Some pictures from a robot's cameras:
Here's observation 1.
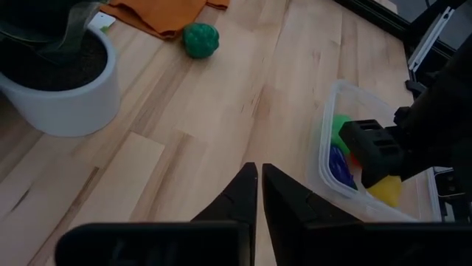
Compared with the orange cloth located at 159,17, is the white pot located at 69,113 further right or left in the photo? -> left
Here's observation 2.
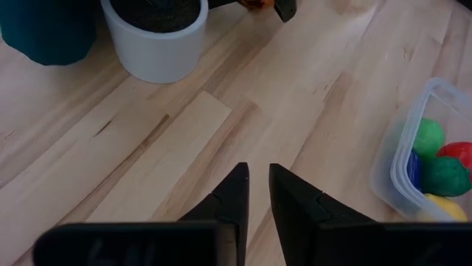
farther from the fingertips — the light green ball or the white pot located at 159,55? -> light green ball
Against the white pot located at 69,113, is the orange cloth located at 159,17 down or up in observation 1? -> up
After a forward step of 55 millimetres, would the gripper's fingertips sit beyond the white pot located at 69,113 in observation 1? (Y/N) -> N
